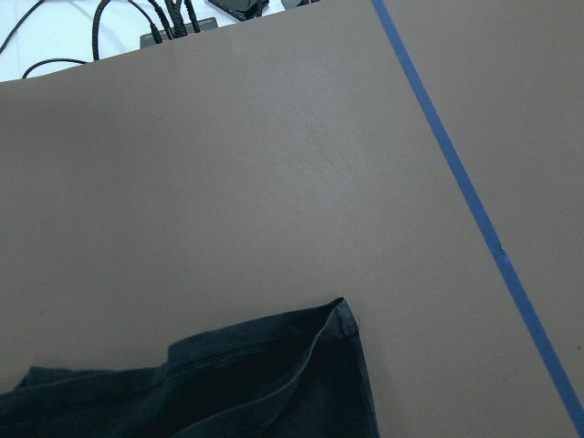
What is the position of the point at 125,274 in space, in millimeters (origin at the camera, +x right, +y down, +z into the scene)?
(-123, 41, 309)

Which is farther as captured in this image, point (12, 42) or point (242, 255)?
point (12, 42)

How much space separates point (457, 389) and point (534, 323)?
6.9cm

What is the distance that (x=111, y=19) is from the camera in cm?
53.4

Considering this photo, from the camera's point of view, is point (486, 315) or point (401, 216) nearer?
point (486, 315)

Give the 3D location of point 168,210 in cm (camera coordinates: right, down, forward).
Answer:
(-9.6, -0.6, 32.5)

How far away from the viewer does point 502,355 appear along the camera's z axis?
0.28 meters

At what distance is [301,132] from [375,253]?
0.12 m

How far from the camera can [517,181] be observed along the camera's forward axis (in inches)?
12.60

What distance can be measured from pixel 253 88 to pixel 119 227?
0.16 meters

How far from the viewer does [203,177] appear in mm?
334

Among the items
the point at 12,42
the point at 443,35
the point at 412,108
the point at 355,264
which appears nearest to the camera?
the point at 355,264

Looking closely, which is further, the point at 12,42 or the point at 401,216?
the point at 12,42

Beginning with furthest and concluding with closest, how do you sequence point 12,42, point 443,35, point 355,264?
point 12,42 → point 443,35 → point 355,264

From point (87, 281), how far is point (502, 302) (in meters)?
0.29

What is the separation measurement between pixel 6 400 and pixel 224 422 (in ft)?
0.48

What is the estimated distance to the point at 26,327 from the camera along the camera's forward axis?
0.977ft

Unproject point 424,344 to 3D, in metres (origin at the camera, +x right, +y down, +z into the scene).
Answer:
(0.088, 0.085, 0.282)

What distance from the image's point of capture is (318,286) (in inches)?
11.77

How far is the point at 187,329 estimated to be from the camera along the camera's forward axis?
0.29 m

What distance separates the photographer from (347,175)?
0.33 m

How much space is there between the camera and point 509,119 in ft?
1.11

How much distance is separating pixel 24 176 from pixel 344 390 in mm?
297
